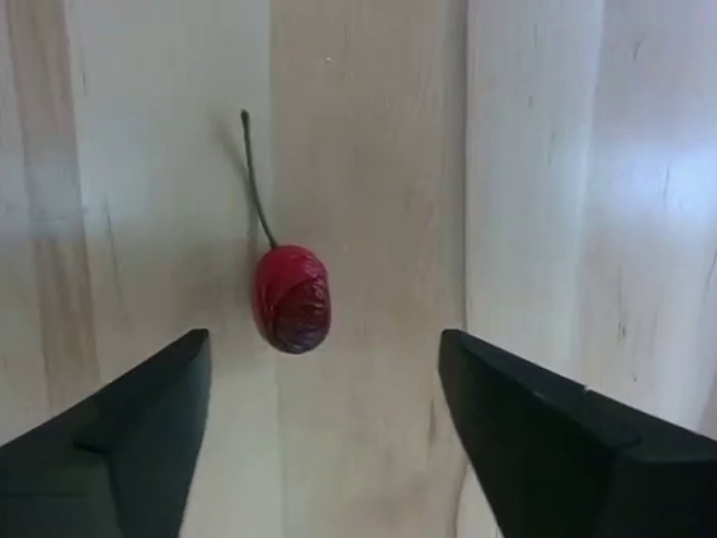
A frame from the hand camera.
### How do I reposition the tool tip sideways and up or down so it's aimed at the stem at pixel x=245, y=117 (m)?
Left: 0.021m and up: 0.048m

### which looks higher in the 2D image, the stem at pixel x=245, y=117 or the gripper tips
The stem at pixel x=245, y=117

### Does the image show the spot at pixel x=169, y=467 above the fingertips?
No

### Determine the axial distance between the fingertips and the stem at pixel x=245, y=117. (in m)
0.020m

